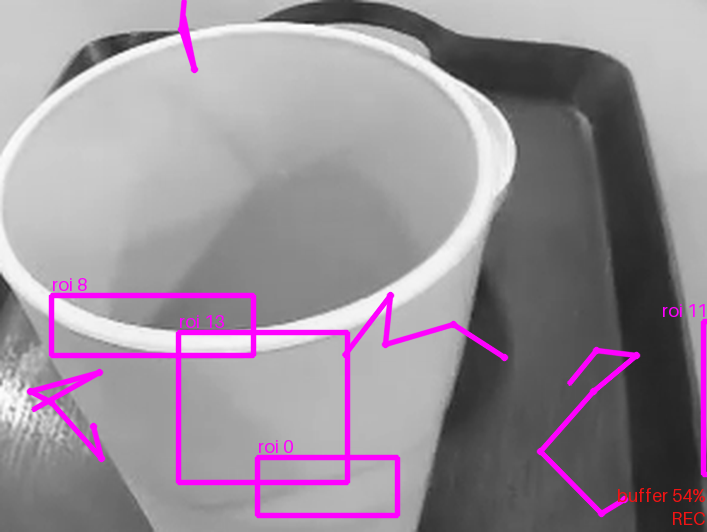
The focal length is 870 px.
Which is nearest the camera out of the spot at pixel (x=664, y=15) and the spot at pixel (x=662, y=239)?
The spot at pixel (x=662, y=239).
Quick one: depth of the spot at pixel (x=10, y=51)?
50.9 cm.
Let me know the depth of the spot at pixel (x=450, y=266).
12.8 cm.
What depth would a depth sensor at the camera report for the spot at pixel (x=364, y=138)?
18.2 cm.
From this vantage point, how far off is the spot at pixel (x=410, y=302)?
12.3 cm.
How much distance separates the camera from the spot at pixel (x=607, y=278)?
34.9 cm.
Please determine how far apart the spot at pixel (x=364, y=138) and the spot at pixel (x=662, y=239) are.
18.7 cm.
